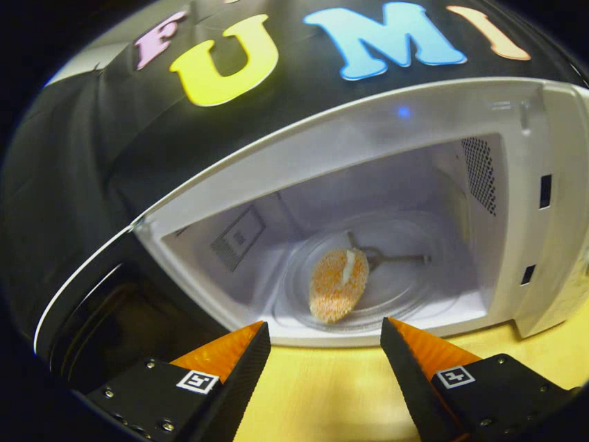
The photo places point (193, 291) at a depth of 20.3 cm.
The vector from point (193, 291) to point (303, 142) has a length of 19.2 cm.
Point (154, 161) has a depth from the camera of 56.0 cm.
